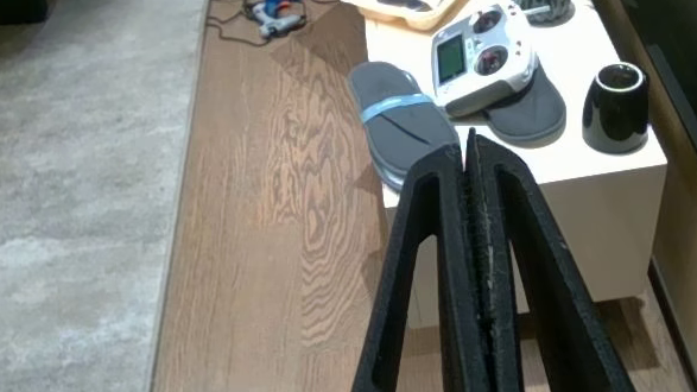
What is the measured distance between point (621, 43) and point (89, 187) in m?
1.14

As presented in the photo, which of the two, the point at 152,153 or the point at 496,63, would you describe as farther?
the point at 152,153

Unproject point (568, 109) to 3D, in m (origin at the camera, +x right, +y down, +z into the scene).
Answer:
(0.307, -0.122, 1.057)

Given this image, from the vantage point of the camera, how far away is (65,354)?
140.6 centimetres

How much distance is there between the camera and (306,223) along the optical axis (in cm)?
153.0

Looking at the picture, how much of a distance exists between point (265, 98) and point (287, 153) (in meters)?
0.21

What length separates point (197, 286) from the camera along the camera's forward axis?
1.47 meters

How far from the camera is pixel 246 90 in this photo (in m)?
1.84

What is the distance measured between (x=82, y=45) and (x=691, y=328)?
167.9cm

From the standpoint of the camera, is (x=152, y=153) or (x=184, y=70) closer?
(x=152, y=153)

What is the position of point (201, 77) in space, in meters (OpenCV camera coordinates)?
(-0.368, -0.293, 1.904)

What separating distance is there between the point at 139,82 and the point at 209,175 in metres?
0.41

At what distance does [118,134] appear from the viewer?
1.80 m

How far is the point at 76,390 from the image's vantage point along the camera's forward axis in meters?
1.35

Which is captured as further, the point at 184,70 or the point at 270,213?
the point at 184,70

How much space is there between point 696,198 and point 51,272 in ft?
3.94

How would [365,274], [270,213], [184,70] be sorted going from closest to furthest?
[365,274]
[270,213]
[184,70]

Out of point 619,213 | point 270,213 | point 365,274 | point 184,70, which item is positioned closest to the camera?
point 619,213

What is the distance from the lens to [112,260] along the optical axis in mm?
1540

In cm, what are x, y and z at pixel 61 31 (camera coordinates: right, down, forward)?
(-79.6, -45.5, 214.3)

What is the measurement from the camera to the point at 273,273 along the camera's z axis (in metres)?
1.46

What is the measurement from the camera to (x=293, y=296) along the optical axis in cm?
141.7

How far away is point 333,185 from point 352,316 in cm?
33.4
